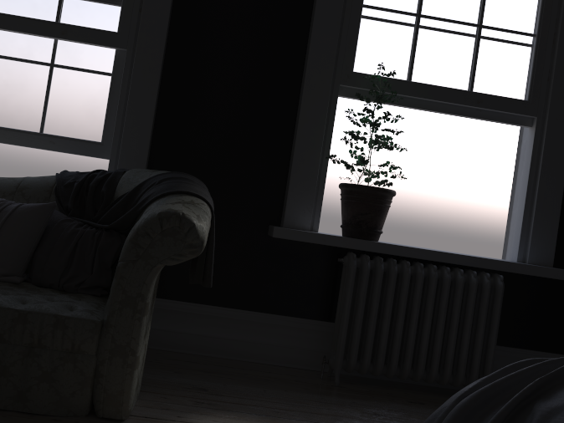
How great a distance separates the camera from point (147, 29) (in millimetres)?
4714

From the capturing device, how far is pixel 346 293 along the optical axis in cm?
466

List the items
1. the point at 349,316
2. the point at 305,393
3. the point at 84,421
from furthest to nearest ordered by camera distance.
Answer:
the point at 349,316
the point at 305,393
the point at 84,421

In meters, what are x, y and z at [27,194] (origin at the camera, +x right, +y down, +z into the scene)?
(-1.43, -0.10, 4.12)

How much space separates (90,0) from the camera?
4.72 meters

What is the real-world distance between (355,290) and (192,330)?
1096 mm

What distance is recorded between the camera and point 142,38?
4.71 meters

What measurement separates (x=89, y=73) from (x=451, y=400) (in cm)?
320

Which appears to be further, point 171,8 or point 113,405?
point 171,8

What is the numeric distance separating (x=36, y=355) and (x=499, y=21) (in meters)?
3.68

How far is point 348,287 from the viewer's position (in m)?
4.65

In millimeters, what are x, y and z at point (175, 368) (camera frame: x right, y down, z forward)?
(-632, 928, 4398)

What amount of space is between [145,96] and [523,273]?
106 inches

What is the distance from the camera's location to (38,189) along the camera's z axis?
415cm

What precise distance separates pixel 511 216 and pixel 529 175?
1.56ft

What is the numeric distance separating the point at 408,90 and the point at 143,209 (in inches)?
85.3

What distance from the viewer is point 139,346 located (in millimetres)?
3240

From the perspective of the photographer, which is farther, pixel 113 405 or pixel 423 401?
pixel 423 401

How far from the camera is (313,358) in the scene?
497 centimetres

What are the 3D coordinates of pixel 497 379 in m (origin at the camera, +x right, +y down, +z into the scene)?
(0.73, 0.57, 2.57)

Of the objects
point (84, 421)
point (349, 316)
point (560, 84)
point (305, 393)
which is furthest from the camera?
point (560, 84)

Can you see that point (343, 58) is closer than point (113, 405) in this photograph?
No

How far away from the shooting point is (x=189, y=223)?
126 inches
